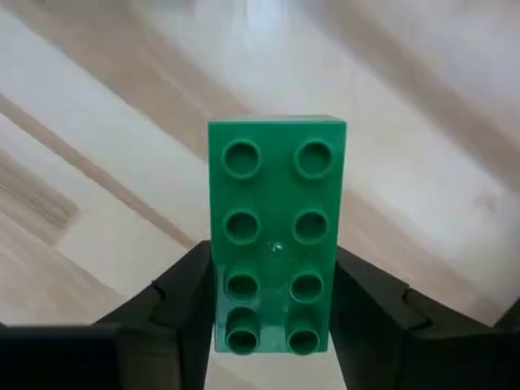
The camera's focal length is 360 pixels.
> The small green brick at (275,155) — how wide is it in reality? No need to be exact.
approximately 0.03 m
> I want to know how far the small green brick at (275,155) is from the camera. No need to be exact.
approximately 0.08 m
